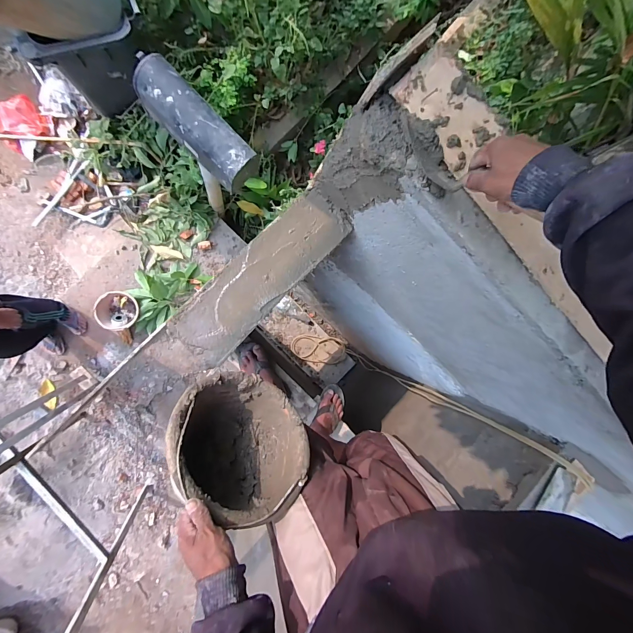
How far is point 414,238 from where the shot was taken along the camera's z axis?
24.41 inches

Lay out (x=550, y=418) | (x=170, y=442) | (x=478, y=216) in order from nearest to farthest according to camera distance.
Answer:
1. (x=170, y=442)
2. (x=478, y=216)
3. (x=550, y=418)

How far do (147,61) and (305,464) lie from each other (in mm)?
1458

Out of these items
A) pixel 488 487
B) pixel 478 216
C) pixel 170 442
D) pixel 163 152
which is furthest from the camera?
pixel 163 152

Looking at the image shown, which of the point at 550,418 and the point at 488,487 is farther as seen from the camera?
the point at 488,487

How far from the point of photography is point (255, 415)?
25.90 inches

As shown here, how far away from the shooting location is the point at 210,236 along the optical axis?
238.7 cm

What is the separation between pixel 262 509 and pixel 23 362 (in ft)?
8.241

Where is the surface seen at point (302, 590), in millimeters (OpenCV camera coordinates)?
(-19, 370, 427)

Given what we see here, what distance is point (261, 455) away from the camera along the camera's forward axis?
64.3 cm

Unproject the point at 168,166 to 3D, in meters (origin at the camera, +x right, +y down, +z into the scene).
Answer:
(-1.008, -1.021, 2.151)

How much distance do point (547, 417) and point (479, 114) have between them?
86.4 centimetres

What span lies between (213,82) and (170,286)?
4.276ft

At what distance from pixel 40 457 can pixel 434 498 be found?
2590mm

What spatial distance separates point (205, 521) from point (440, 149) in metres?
0.619

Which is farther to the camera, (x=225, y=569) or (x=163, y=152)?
(x=163, y=152)

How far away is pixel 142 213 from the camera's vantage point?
232.1cm

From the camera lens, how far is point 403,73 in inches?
18.24

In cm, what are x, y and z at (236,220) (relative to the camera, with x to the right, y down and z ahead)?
(-67.5, -81.2, 267.7)

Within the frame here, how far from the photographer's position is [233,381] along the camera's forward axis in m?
0.607

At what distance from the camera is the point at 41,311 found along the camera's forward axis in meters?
1.917

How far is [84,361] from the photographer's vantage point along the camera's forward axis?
7.378 feet

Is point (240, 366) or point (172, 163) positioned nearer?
point (240, 366)
